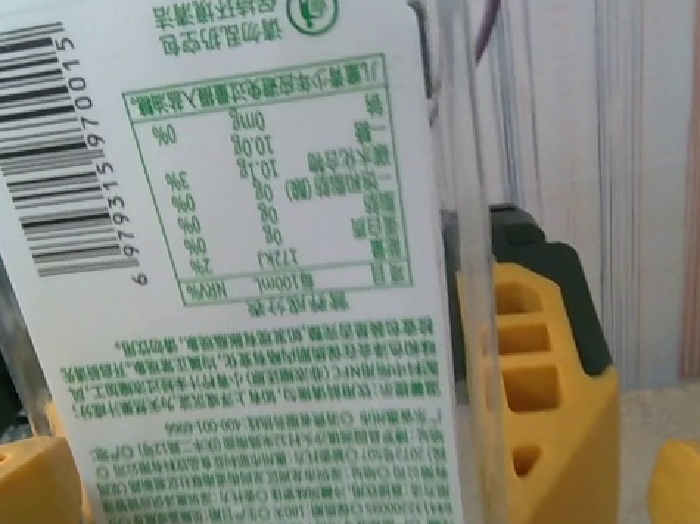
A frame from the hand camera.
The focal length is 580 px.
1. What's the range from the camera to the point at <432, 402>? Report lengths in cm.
7.1
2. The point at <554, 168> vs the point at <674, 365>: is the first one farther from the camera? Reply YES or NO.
NO
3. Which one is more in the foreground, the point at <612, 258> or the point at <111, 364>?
point at <111, 364>
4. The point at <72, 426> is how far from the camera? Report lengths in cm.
7.9
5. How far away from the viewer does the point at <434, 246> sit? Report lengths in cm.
6.5
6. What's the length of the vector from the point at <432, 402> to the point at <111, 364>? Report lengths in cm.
4.1
